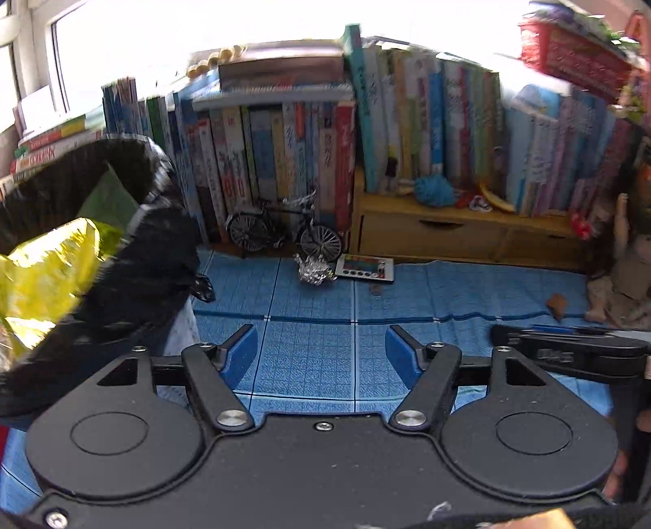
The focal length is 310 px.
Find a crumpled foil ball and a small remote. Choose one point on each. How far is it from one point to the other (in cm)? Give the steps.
Crumpled foil ball: at (313, 271), depth ≈ 42.9 cm
Small remote: at (364, 269), depth ≈ 44.5 cm
Gap across the image ≈ 7.4 cm
Depth gap = 44.5 - 42.9 = 1.6 cm
Straight-line distance = √(gap across the image² + depth gap²) = √(7.4² + 1.6²) = 7.6 cm
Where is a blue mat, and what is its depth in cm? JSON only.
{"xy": [313, 350], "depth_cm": 35.0}
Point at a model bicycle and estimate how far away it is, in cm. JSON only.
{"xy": [281, 232], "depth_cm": 45.5}
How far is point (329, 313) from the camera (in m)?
0.391
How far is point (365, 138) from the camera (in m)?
0.388
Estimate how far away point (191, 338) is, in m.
0.243
